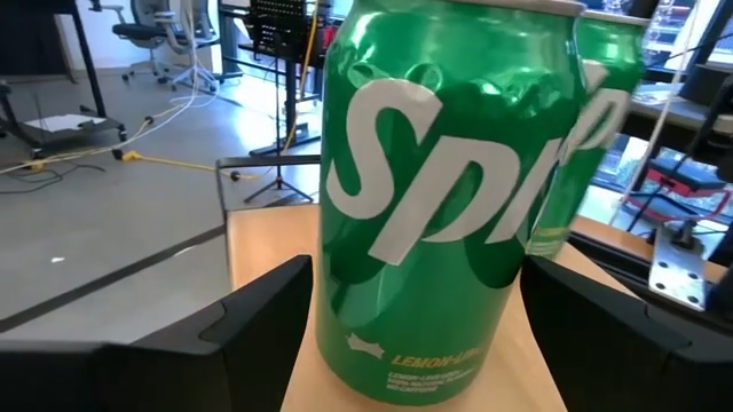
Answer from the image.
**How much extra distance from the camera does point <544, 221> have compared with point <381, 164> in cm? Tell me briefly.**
Something like 8.3 cm.

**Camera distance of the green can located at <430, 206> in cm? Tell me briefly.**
8.6 cm.

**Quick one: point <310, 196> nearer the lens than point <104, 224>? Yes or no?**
no

